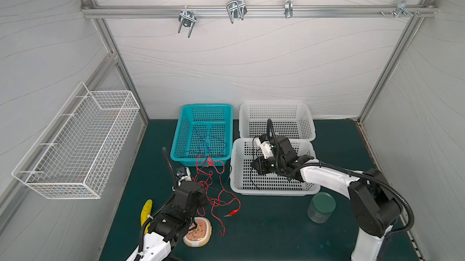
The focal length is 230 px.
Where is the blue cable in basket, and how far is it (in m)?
(211, 144), 1.134 m
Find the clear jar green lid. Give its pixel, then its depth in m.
(321, 207), 0.815 m
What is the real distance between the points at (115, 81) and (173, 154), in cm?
40.5
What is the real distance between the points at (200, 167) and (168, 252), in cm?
30.6
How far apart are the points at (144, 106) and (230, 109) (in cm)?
46.4
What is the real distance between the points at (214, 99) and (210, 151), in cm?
29.4
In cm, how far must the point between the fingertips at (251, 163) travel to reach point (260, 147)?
10.3
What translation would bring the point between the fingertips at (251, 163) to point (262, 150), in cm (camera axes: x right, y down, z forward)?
3.7, -5.7, -7.8
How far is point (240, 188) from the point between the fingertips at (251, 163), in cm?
12.5
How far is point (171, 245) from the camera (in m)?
0.556
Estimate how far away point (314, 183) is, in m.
0.657
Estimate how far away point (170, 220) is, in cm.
58.0
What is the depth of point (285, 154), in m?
0.737
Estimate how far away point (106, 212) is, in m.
0.905
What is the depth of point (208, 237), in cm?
82.3
